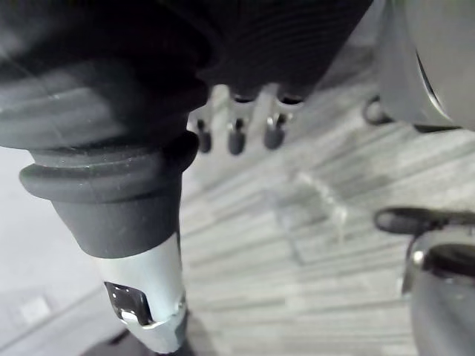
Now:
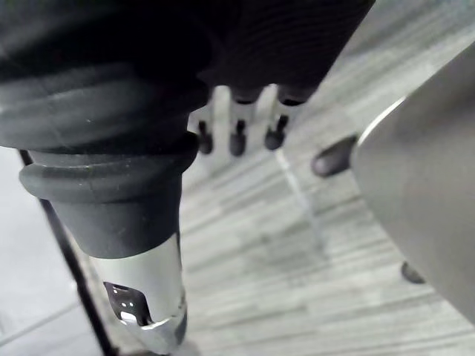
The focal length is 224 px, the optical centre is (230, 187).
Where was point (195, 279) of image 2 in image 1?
[197, 272]
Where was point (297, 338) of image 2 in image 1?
[279, 324]
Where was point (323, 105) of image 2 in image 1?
[296, 136]
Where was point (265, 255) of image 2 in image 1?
[251, 258]
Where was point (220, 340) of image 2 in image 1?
[220, 320]
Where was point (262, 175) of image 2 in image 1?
[246, 192]
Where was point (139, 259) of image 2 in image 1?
on the gripper
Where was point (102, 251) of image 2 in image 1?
on the gripper
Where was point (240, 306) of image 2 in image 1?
[233, 296]
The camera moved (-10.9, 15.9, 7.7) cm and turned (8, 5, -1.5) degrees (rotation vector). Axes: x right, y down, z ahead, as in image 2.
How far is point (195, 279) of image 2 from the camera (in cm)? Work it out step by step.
Same point in image 1: (197, 272)
Lens distortion: small
Corrected for the turn = (197, 272) rotated by (-8, -5, 1.5) degrees = (171, 311)
Shift in y = 311 − 279 = 32 px
Pixels from centre = 311 − 187 = 124 px
Depth = (focal length × move down − pixels from centre × move ahead) ÷ shift = (224 × 15.9 − 124 × 7.7) ÷ 32 = (3561.6 − 954.8) ÷ 32 = 2606.8 ÷ 32 = 81.5 cm
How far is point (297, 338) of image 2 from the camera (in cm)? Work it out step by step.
Same point in image 1: (279, 324)
Lens distortion: small
Corrected for the turn = (279, 324) rotated by (-8, -5, 1.5) degrees = (258, 370)
Shift in x = 258 − 297 = -39 px
Pixels from centre = 258 − 230 = 28 px
Depth = (focal length × move right − pixels from centre × move ahead) ÷ shift = (224 × (-10.9) − 28 × 7.7) ÷ (-39) = (-2441.6 − 215.6) ÷ (-39) = -2657.2 ÷ (-39) = 68.1 cm
